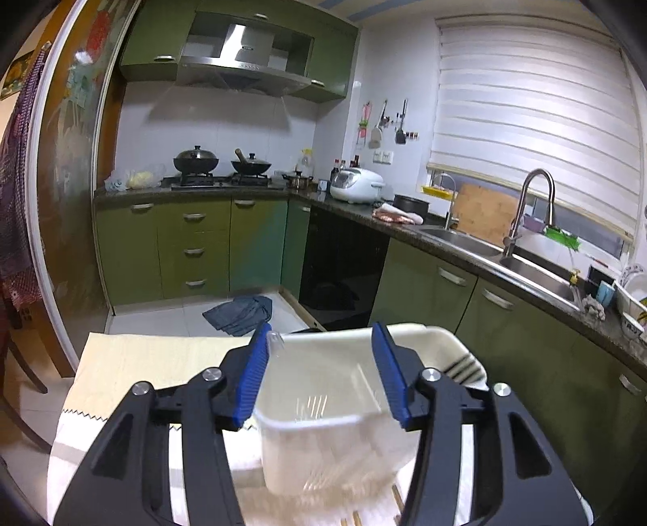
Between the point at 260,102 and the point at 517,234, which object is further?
the point at 260,102

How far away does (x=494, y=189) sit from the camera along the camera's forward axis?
3.524ft

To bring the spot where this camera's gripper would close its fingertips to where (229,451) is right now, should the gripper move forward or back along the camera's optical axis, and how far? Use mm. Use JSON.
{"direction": "forward", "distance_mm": 57}

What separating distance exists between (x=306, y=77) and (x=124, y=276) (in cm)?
180.3

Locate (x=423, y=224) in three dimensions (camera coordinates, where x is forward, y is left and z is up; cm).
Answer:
(116.5, -51.8, 21.1)

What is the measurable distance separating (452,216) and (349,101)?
50.27 inches

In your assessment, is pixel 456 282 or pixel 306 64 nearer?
pixel 456 282

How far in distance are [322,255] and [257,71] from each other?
1.283 meters

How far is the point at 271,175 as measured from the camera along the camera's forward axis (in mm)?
2048

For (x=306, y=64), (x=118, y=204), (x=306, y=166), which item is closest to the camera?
(x=118, y=204)

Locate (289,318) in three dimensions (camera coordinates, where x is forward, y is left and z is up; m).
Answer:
(1.672, 0.213, -0.357)

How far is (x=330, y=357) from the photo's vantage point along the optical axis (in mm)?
153

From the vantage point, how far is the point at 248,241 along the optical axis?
1612 mm

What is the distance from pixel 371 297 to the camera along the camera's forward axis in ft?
3.655

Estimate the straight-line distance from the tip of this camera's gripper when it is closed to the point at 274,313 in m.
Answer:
1.632

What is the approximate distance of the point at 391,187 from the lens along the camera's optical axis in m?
1.616

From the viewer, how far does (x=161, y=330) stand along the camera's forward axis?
1271 mm

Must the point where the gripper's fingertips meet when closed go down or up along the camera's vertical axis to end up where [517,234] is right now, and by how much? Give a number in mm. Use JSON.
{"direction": "up", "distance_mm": 181}

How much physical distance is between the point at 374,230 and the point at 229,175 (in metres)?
1.375

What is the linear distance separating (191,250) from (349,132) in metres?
1.475

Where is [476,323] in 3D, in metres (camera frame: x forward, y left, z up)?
(0.692, -0.513, -0.188)

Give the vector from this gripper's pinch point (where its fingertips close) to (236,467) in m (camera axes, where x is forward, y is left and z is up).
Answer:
(0.042, 0.081, -0.160)

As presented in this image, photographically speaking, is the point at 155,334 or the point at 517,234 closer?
the point at 517,234

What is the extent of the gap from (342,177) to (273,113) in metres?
1.034

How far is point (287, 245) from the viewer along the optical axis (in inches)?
68.08

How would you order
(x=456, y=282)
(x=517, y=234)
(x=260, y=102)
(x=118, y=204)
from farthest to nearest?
1. (x=260, y=102)
2. (x=118, y=204)
3. (x=517, y=234)
4. (x=456, y=282)

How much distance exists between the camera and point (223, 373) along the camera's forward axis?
0.252ft
